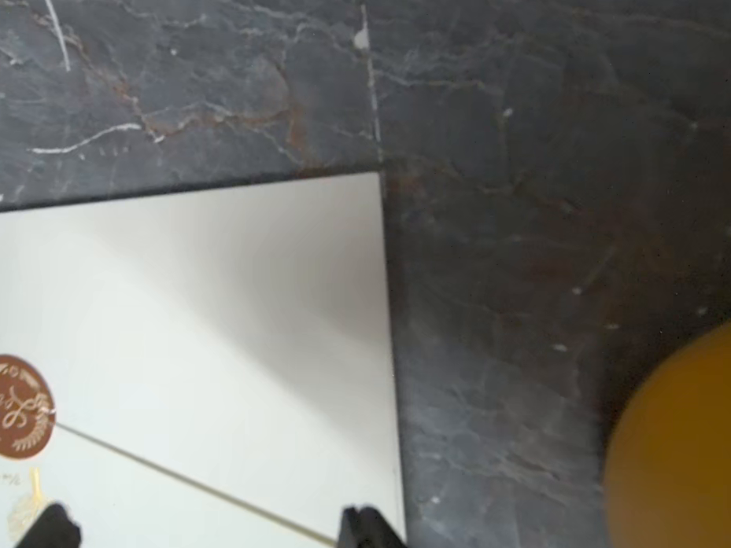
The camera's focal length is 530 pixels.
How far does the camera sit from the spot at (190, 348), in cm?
13.7
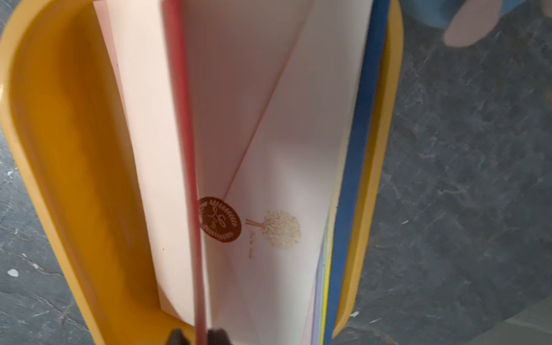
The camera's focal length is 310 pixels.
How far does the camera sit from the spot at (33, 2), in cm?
8.3
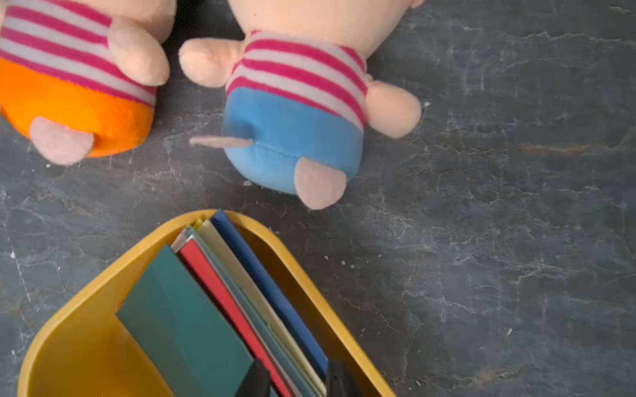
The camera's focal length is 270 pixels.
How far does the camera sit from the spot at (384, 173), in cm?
21.5
